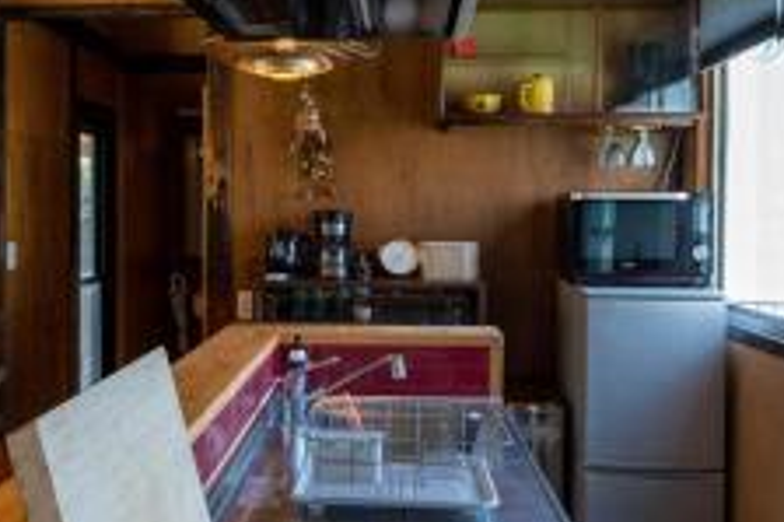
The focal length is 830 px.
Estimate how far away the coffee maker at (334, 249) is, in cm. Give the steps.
Endpoints: (332, 208), (332, 280)
Real span ~ 30.6 cm
Span in the image = 280 - 208 = 72 px
Depth = focal length * real span / span in the image = 830 * 30.6 / 72 = 352.8 cm
